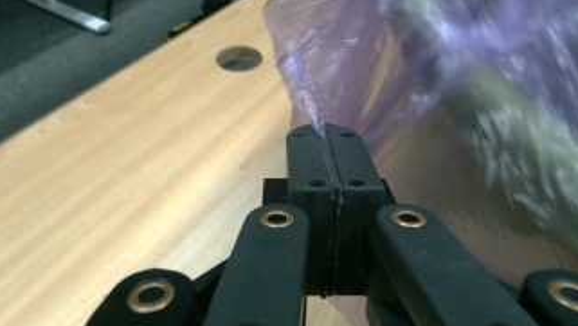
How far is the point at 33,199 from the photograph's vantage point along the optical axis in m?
0.288

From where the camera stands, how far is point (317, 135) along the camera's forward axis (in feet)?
0.367

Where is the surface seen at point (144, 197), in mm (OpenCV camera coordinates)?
(-108, 25, 292)

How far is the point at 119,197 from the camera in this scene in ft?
0.956

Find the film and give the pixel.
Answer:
(377, 54)

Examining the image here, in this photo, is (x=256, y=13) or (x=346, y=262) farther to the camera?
(x=256, y=13)

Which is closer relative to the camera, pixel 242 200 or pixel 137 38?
pixel 242 200

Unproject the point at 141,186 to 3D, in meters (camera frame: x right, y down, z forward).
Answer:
(-0.113, 0.018, 0.299)

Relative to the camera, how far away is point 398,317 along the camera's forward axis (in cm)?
7.4

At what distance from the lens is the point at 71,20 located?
1667mm

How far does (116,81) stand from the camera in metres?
0.386

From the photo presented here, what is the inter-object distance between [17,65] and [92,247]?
62.26 inches

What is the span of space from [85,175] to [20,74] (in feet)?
4.779

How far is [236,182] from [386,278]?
0.773 feet

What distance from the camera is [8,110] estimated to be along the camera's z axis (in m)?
1.307

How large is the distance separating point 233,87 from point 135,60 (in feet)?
4.305

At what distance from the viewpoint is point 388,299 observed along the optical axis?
0.250ft
